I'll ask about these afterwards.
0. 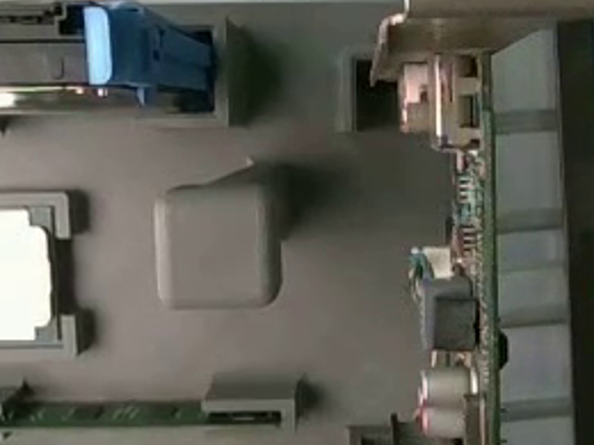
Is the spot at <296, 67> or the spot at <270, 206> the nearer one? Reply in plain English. The spot at <270, 206>, I think.
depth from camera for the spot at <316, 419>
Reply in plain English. Close to 36.7 cm.
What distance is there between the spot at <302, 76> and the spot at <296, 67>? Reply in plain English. Looks like 0.4 cm.
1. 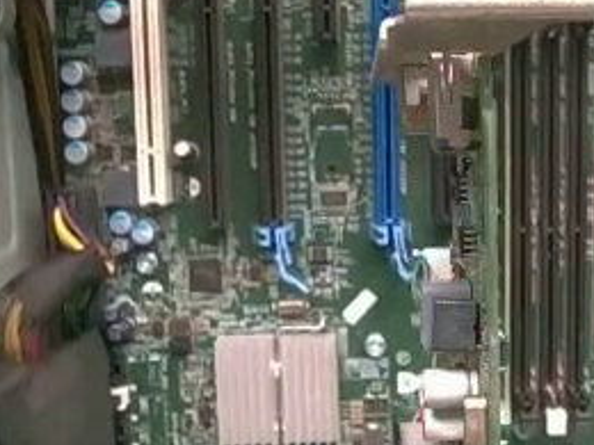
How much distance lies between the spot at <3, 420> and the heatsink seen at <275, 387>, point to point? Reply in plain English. Somewhere around 12.0 cm.
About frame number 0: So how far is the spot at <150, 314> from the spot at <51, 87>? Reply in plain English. It's about 17.2 cm.
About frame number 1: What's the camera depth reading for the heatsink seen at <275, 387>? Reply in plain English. 32.9 cm from the camera.
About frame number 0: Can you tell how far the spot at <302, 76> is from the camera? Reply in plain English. The camera is 35.2 cm from the spot at <302, 76>.
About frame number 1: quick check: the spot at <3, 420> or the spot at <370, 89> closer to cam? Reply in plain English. The spot at <3, 420>.
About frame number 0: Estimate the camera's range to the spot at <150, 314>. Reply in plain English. 36.7 cm from the camera.
